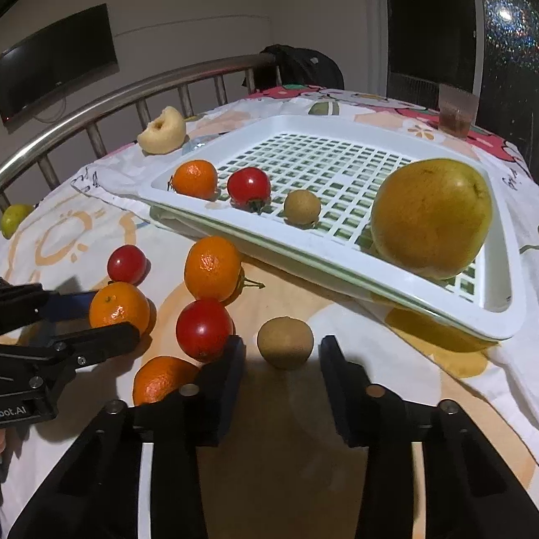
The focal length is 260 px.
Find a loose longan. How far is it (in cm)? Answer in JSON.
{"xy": [285, 342], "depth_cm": 11.5}
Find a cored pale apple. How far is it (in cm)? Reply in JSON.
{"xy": [162, 131], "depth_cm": 31.8}
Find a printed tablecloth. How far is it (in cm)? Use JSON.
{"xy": [468, 373], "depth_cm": 10.4}
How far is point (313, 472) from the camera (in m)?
0.09
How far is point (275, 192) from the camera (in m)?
0.21
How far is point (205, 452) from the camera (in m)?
0.10
